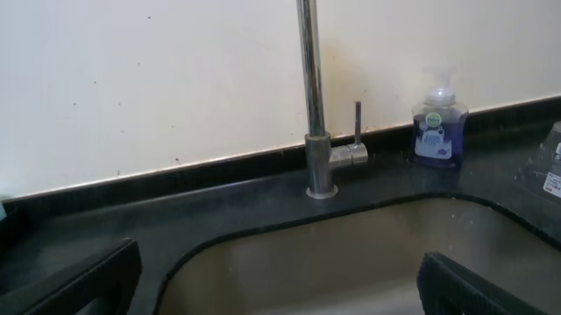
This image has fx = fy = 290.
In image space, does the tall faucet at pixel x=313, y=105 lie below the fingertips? no
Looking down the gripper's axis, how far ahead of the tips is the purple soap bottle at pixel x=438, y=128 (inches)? 14.3in
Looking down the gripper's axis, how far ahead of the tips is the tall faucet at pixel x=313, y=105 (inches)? 12.5in
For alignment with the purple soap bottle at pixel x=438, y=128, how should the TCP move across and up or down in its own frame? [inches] 9.8in right and 3.7in down
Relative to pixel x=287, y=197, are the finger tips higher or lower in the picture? lower
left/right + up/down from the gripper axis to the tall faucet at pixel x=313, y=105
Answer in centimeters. 4.1cm right and 4.5cm down
